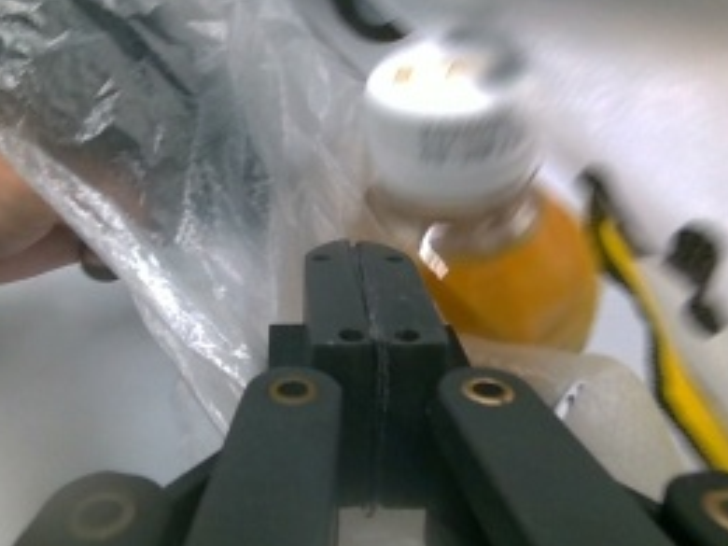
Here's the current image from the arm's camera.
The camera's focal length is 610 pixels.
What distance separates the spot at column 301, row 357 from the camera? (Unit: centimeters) I'd estimate 8.8 cm.
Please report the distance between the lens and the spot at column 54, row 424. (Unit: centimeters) I'd estimate 26.9 cm.
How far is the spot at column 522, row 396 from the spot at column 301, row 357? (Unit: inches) Best guess: 1.3 in.
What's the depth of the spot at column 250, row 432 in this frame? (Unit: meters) About 0.064 m.
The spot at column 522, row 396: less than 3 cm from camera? nope
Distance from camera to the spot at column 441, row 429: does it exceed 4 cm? yep
